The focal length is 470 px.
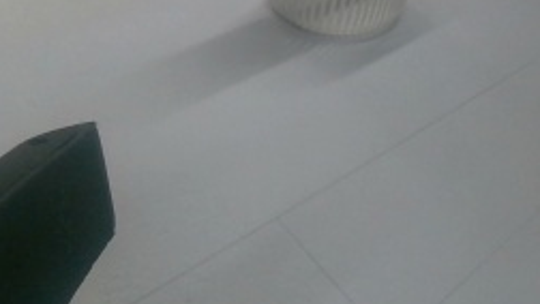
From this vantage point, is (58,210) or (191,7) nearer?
(58,210)

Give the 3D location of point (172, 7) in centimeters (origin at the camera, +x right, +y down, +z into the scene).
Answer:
(-7.6, -11.4, 38.5)

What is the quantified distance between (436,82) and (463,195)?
0.357 ft

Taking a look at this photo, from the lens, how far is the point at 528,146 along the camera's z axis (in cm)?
31.8

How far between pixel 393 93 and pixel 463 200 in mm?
100

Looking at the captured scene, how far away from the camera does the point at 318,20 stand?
0.365 m

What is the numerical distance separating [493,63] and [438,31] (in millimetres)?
56

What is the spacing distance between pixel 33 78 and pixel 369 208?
0.761ft

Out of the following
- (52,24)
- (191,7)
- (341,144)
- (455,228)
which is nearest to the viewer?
(455,228)

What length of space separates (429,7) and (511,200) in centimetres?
21.6

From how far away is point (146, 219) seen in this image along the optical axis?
0.838ft

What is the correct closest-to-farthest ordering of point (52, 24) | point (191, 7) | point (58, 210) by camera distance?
point (58, 210), point (52, 24), point (191, 7)

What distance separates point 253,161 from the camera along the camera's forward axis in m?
0.288

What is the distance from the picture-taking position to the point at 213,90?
32.7 cm

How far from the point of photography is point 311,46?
37.0 cm

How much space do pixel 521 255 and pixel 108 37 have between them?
31.5 cm

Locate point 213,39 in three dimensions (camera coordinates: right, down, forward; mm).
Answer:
(-42, -84, 363)

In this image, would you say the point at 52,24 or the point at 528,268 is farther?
the point at 52,24

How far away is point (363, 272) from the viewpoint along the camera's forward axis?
243mm

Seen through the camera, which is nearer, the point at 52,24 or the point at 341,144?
the point at 341,144

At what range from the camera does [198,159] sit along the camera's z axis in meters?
0.286

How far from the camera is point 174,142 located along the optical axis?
0.962 feet

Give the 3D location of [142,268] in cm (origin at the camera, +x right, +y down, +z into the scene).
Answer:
(-6.3, 5.9, 23.6)
